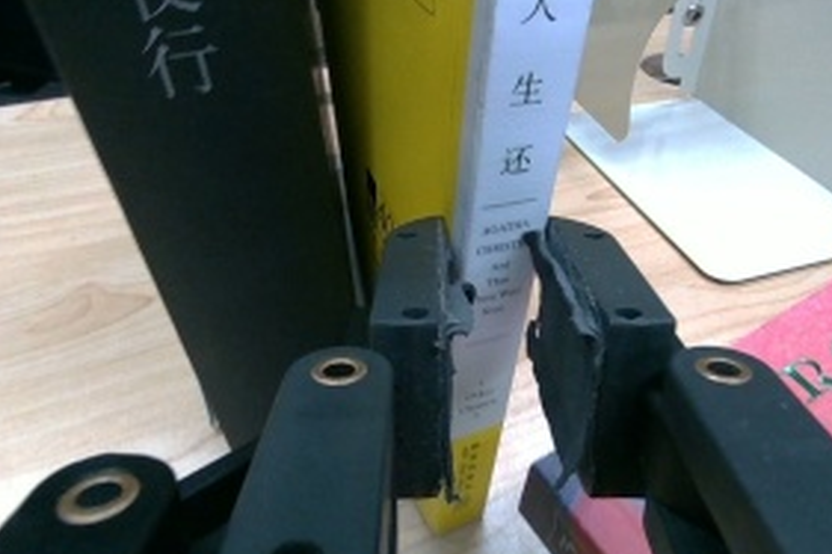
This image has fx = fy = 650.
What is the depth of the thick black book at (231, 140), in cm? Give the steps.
Real span ≈ 3.8 cm
Opposite edges: (116, 192), (319, 101)
Span in the image = √((319 − 116)² + (192 − 101)²) = 222 px
Distance = focal length × real span / span in the image = 650 × 3.8 / 222 = 11.1 cm
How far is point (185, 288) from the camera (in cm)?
12.6
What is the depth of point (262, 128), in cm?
10.9
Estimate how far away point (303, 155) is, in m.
0.117
